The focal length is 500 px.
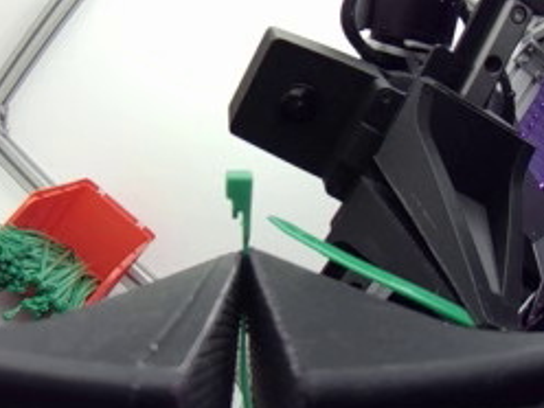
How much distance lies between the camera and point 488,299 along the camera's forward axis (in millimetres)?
102

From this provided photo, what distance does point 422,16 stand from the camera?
234 millimetres

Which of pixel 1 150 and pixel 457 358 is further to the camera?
pixel 1 150

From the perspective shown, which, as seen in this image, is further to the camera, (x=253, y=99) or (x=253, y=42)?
(x=253, y=42)

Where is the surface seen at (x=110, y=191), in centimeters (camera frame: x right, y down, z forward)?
(-28.5, -1.7, 85.3)

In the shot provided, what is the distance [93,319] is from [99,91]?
86.0 centimetres

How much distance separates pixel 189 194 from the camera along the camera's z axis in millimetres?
844

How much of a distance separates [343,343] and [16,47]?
3.110ft

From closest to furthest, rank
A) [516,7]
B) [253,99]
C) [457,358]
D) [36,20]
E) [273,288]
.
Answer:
1. [457,358]
2. [273,288]
3. [516,7]
4. [253,99]
5. [36,20]

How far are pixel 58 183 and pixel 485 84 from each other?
84.2 centimetres

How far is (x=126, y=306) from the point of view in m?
0.064

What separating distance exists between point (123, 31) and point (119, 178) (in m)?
0.265

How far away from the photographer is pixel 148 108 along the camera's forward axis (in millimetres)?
836

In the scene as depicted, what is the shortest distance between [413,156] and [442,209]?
23mm

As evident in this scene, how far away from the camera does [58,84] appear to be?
0.842 m

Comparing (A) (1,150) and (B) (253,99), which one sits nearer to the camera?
(B) (253,99)

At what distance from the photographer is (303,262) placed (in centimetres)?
84.3

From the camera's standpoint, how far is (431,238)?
123 millimetres

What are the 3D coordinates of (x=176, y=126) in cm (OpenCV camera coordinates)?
(-16.4, -13.2, 83.5)

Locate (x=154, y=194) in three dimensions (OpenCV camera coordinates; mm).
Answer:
(-203, -15, 848)

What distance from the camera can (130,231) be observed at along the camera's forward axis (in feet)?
2.377

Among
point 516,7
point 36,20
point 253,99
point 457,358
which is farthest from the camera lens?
point 36,20

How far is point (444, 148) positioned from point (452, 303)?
0.060 m
